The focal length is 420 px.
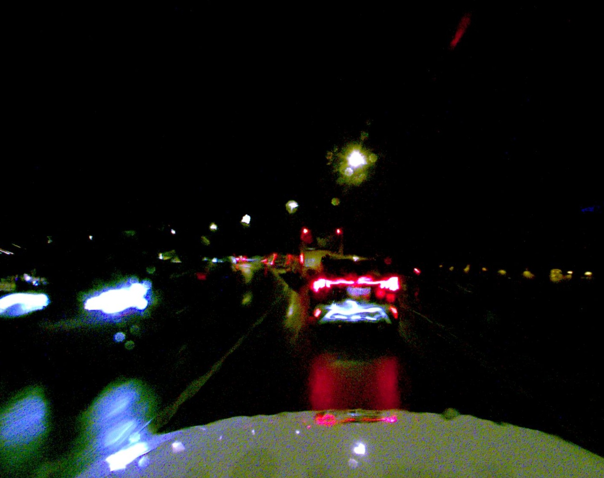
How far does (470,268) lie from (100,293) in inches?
524

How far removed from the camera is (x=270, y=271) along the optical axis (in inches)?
2266

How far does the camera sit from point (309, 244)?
912 inches

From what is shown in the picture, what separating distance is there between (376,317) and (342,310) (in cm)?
60

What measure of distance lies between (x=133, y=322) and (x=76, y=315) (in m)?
0.83

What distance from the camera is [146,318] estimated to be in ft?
23.6

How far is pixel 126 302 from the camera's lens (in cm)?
711

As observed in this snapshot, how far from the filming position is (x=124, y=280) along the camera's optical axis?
7739 millimetres

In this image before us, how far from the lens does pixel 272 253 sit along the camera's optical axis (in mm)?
57774

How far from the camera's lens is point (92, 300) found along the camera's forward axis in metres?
6.98

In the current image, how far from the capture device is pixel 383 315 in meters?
6.94

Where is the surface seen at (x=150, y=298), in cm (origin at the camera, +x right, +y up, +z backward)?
(-255, -100, -733)

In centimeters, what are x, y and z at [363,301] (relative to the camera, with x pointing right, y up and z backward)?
(107, -106, -703)

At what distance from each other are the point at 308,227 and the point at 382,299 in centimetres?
1628

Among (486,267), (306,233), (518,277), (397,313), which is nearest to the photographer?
(397,313)

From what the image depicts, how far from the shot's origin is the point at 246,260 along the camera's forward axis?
75.9 metres

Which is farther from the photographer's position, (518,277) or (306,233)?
(306,233)

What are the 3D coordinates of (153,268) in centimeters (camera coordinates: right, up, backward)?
(-315, -63, -925)

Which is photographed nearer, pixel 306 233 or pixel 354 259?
pixel 354 259

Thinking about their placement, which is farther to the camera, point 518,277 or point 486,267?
point 486,267

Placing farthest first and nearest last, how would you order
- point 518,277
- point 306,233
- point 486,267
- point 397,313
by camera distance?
point 306,233 > point 486,267 > point 518,277 > point 397,313

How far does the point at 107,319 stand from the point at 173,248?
2910mm

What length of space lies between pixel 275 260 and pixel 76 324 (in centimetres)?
5089
